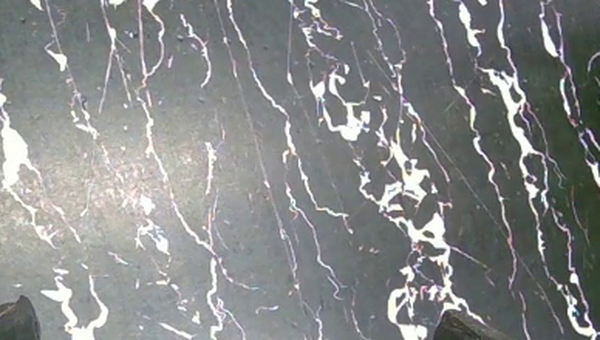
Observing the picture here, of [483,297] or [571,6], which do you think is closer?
[483,297]

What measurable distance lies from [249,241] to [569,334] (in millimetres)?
245

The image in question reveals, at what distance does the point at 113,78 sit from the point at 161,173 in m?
0.054

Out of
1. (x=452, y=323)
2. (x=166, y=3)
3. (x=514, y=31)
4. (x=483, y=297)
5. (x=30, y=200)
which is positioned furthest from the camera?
(x=514, y=31)

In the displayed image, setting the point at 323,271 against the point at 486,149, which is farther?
the point at 486,149

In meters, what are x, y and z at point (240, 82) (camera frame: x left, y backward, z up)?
(0.034, -0.374, 0.047)

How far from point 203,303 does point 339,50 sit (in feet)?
0.564

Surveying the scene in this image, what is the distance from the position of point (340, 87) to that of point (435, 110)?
7.0 cm

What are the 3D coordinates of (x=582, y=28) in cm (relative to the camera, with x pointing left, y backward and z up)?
(-20.3, -51.5, 10.1)

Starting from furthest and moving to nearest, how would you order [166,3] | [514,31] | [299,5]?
1. [514,31]
2. [299,5]
3. [166,3]

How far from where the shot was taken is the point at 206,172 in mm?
356

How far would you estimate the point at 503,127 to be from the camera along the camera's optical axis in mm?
462

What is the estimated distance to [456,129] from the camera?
44.3 cm

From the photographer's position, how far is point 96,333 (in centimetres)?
31.3

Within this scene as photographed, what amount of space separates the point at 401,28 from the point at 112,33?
0.603 ft

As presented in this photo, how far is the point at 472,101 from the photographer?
1.486 feet

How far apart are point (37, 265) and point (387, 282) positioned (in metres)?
0.200

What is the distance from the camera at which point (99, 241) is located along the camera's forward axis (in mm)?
322

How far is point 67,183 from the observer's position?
12.58 inches

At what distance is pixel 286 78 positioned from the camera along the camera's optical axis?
38.9 cm

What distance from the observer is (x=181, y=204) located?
0.346 metres

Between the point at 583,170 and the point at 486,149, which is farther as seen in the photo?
the point at 583,170

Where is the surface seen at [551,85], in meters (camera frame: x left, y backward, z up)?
(-0.174, -0.490, 0.057)
